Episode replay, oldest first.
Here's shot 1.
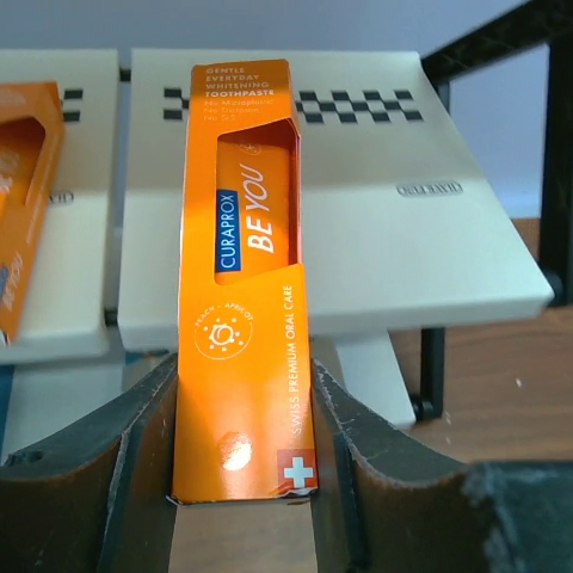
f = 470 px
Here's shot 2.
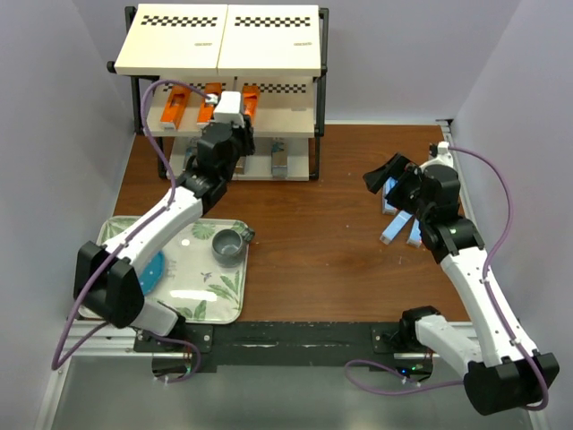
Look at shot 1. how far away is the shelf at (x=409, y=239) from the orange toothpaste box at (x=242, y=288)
15.7 centimeters.

